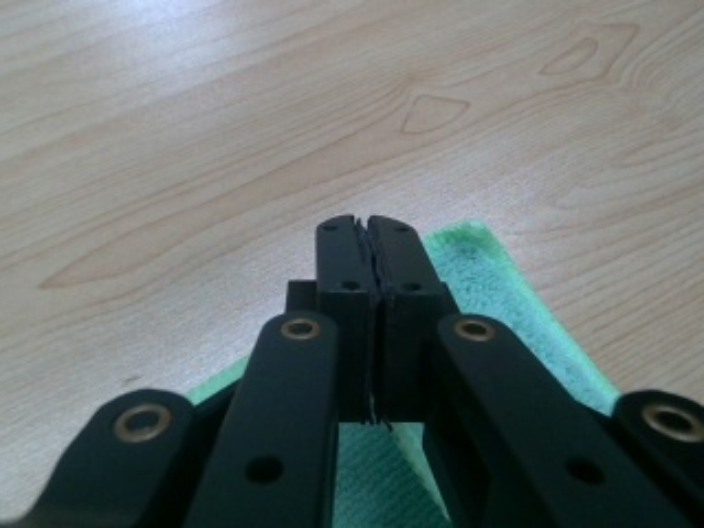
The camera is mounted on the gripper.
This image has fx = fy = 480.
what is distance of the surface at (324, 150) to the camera roughly 165mm
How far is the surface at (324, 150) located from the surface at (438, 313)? roughly 96mm
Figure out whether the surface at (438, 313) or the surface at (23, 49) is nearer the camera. the surface at (438, 313)
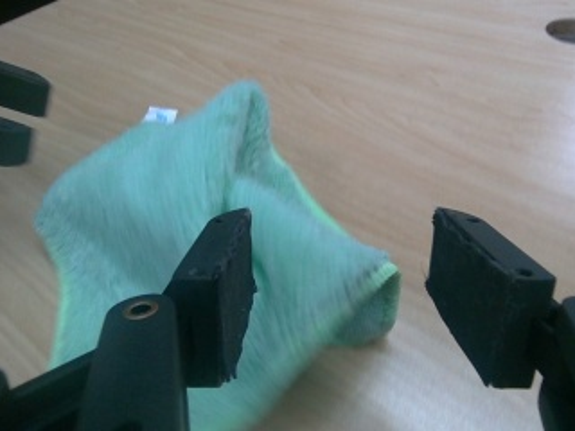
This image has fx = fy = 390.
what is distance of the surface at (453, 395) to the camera roughly 156mm
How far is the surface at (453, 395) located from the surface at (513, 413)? roughly 23mm
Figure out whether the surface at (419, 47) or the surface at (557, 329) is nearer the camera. the surface at (557, 329)
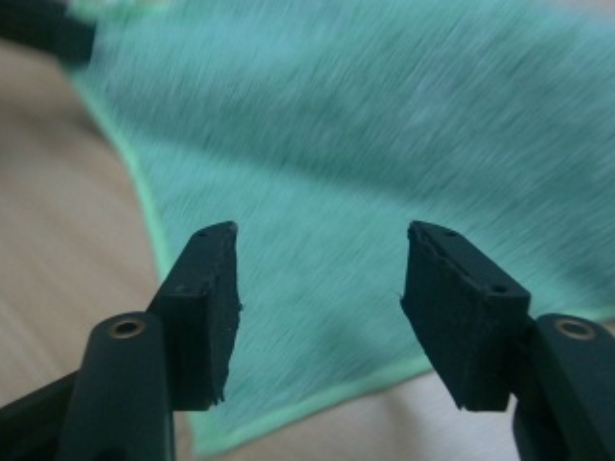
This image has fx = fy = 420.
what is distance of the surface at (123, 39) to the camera roughly 197mm
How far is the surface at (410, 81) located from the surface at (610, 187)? roughly 77mm
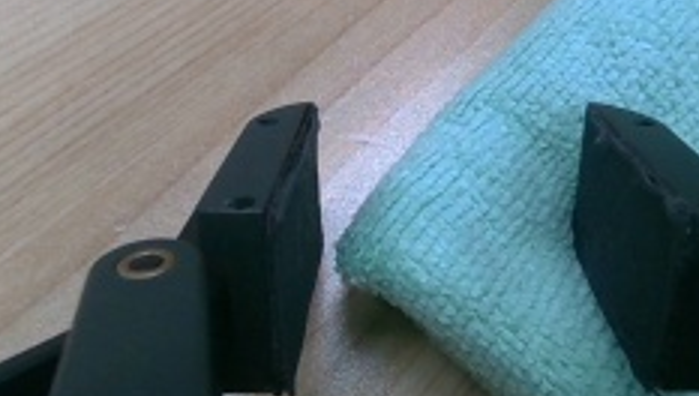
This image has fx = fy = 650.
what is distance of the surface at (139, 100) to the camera roughly 131mm
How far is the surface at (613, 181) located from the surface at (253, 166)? roughly 48mm
